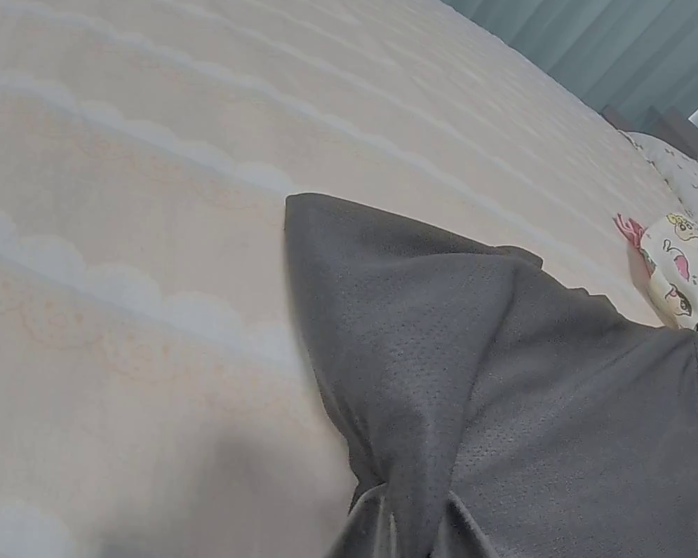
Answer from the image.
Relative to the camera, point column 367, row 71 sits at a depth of 11.4 in.
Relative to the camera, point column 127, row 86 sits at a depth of 6.5 in.
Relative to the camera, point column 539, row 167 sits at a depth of 13.6 in.
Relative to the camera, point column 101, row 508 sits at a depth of 2.9 in.
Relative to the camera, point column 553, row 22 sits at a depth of 43.5 in.
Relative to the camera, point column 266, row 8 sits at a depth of 11.7 in.
